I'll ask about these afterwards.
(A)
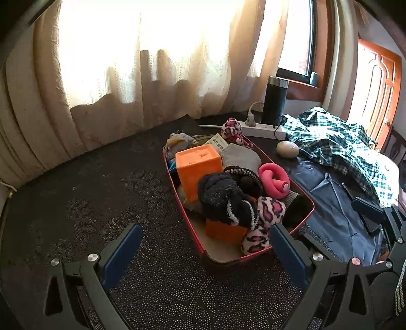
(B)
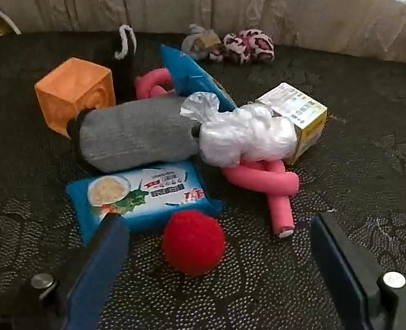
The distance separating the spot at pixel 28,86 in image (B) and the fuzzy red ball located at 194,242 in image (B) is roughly 28.3 centimetres.
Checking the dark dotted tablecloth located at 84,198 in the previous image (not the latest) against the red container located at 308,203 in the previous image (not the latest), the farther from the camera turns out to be the dark dotted tablecloth.
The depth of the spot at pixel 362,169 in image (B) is 27.3 centimetres.
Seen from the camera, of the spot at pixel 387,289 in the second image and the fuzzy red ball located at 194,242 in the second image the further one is the fuzzy red ball located at 194,242 in the second image.
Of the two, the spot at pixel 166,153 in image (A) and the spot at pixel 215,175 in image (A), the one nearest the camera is the spot at pixel 215,175 in image (A).
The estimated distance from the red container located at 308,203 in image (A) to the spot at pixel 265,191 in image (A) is 7.5 centimetres.
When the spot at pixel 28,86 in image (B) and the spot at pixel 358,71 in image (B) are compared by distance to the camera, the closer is the spot at pixel 28,86 in image (B).
